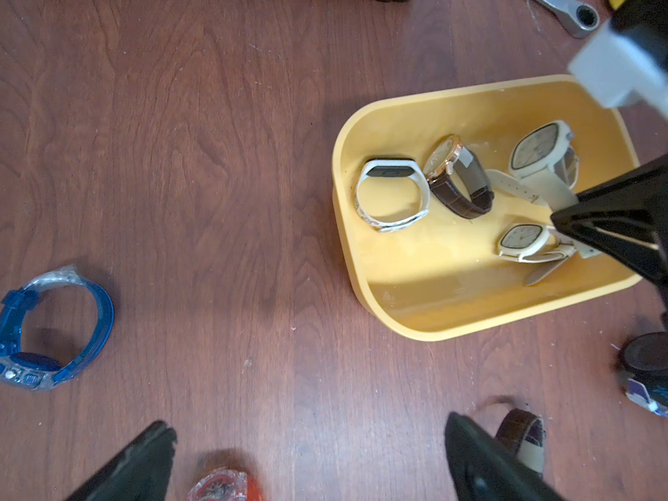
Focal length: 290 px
How far is it, along the gripper's heading, from the fingertips to the brown-strap watch near (451, 159)? Answer in inches. 7.9 in
Ignoring left-right and up-down, how far ahead of the fingers along the gripper's axis is the blue watch near (33, 371)? Answer in inches. 2.9 in
To get the tool pointing straight at the brown-strap watch near (451, 159), which way do I go and by how much? Answer in inches. right 4.8 in; up 1.9 in
State the lateral offset of the blue watch near (33, 371) with respect to the gripper tips. Answer in inches. left 7.3 in
